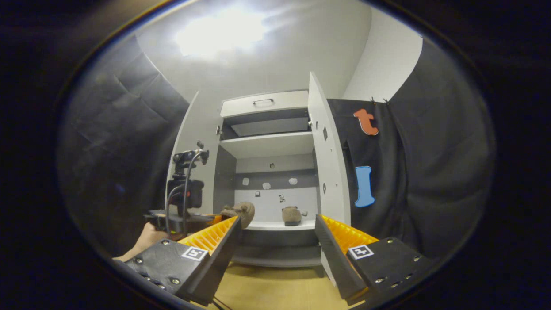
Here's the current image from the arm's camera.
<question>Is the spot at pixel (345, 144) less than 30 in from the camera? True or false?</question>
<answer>false</answer>
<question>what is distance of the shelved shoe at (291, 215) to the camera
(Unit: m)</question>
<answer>around 0.495 m</answer>
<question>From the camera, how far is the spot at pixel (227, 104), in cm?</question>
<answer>around 80.3 cm</answer>
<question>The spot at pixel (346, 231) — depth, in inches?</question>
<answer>around 3.8 in</answer>
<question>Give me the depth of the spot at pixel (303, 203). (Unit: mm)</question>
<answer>around 760 mm</answer>
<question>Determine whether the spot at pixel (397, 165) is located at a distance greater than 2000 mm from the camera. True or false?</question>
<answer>false</answer>
